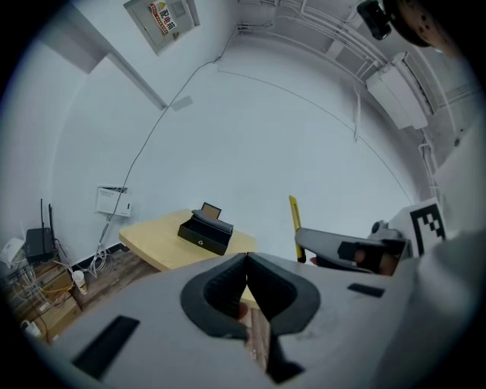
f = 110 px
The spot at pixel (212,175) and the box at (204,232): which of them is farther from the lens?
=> The spot at pixel (212,175).
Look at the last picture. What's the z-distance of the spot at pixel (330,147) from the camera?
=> 34.3 inches.
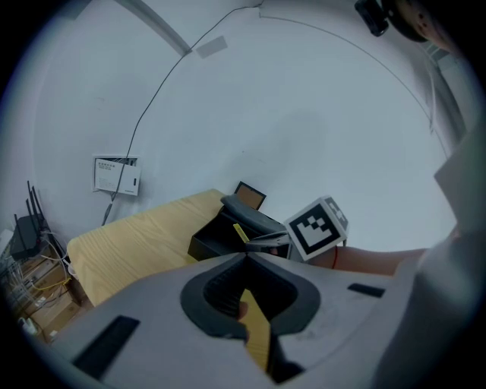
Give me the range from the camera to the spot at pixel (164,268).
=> 6.4 inches.
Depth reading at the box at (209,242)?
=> 10.8 inches.
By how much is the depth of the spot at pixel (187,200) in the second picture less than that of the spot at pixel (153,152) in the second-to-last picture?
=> 17.5 inches.
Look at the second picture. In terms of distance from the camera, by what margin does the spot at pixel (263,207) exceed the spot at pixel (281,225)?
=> 8.3 inches.
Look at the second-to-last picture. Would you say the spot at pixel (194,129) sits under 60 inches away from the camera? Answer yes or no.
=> Yes.
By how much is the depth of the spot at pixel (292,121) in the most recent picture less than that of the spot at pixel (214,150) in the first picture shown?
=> 15.7 inches.
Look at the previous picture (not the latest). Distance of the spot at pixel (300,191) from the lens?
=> 34.8 inches.
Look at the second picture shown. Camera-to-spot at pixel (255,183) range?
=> 22.5 inches.
